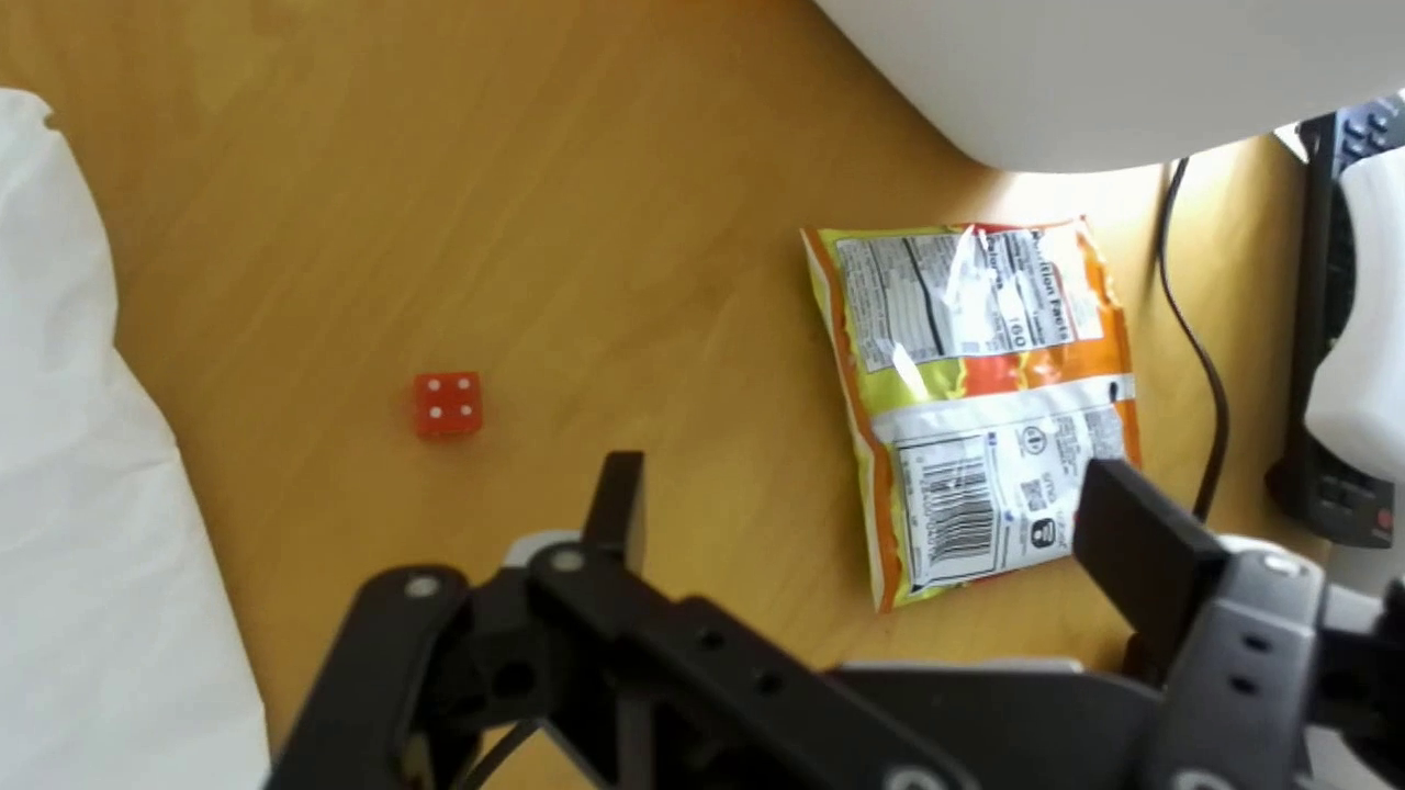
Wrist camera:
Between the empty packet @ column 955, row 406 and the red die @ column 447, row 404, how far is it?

0.153 m

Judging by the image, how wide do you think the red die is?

0.017 m

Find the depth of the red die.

0.204 m

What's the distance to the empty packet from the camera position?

0.255 m

